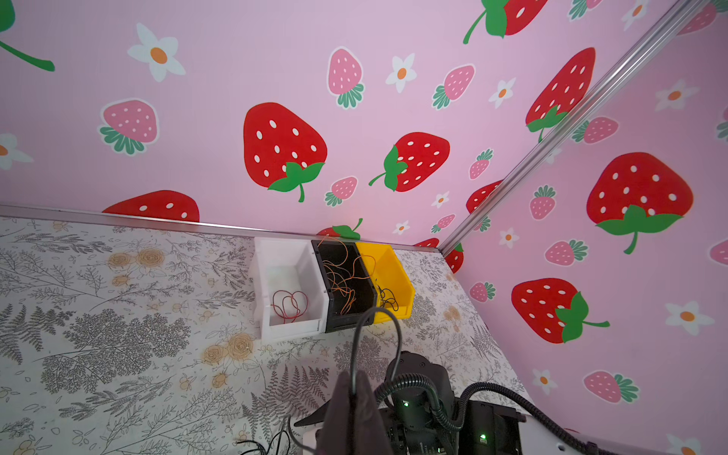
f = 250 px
(1) Camera-to-point (191, 264) range?
Solution: Point (191, 264) has a depth from the camera of 485 mm.
(2) What's the distance between point (629, 88) and point (497, 235)?
Solution: distance from point (629, 88) to point (497, 235) is roughly 456 mm
(3) Which one is farther, camera-wise: point (503, 131) or point (96, 407)?
Solution: Out of point (503, 131) and point (96, 407), the one further from the camera is point (503, 131).
